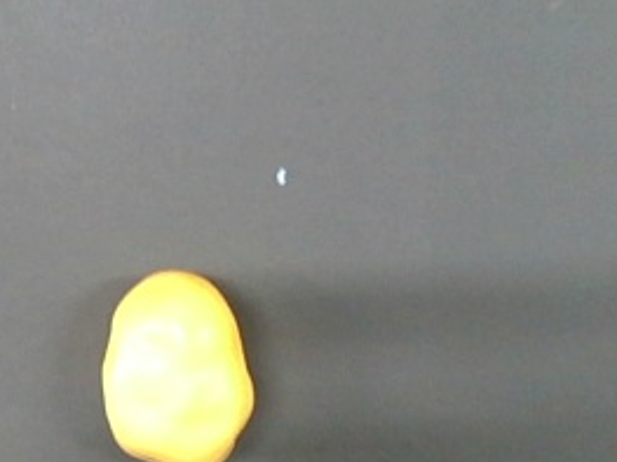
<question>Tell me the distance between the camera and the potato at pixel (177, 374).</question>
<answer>Along the camera's viewing axis, the potato at pixel (177, 374) is 387 mm out.</answer>
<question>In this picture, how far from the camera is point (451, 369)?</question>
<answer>Looking through the camera, point (451, 369) is about 459 mm away.</answer>
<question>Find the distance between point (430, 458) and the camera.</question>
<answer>The distance from the camera to point (430, 458) is 465 mm.</answer>
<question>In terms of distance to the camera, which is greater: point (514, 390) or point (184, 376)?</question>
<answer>Seen from the camera, of point (514, 390) and point (184, 376) the further one is point (514, 390).</answer>
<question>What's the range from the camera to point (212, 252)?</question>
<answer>The range from the camera to point (212, 252) is 436 mm.</answer>
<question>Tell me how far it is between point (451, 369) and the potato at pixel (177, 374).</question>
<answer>The distance of point (451, 369) from the potato at pixel (177, 374) is about 146 mm.</answer>
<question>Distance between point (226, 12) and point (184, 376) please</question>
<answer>The distance from point (226, 12) to point (184, 376) is 165 mm.</answer>
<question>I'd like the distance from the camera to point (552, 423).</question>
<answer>Point (552, 423) appears at a camera distance of 470 mm.</answer>
